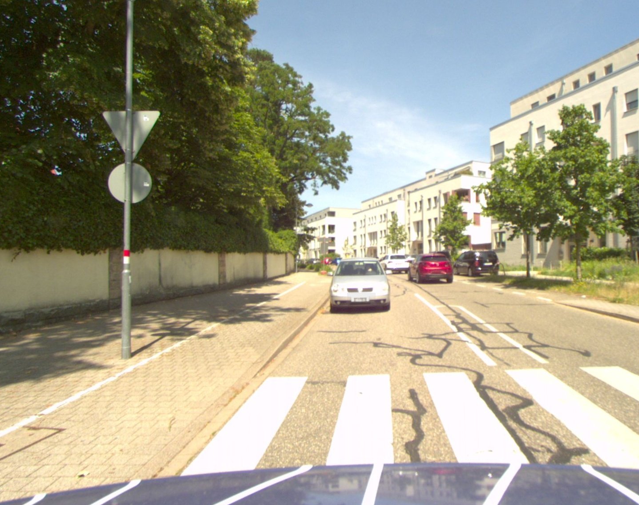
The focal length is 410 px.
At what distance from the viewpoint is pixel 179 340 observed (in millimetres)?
7969

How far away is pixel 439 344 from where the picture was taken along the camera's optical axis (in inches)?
275

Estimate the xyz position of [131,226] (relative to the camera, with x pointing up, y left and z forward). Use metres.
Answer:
(0.64, 4.60, 11.16)

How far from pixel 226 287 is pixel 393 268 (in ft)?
53.0

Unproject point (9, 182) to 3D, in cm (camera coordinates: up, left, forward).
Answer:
(123, 537, 815)

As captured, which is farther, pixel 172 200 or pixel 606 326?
pixel 172 200

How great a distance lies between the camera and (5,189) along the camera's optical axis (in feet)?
26.9

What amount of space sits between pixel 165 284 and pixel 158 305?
0.70 m

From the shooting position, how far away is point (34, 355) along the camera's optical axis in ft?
24.0

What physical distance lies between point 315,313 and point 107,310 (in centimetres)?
497

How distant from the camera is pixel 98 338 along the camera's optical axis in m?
8.40

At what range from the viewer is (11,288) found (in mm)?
8575

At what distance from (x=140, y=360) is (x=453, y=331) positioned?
224 inches

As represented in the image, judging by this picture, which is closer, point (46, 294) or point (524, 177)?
point (46, 294)

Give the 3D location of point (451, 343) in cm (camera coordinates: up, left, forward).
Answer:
(-166, -246, 708)

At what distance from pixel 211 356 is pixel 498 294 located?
11.2 m

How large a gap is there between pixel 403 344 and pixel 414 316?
10.4ft

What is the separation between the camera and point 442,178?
2229 inches

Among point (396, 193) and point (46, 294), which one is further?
point (396, 193)

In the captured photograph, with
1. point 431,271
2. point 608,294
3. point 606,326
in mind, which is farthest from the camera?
point 431,271

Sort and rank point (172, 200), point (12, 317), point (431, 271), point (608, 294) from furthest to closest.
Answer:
point (431, 271)
point (172, 200)
point (608, 294)
point (12, 317)

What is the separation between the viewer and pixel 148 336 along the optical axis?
332 inches

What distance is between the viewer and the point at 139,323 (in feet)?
31.9
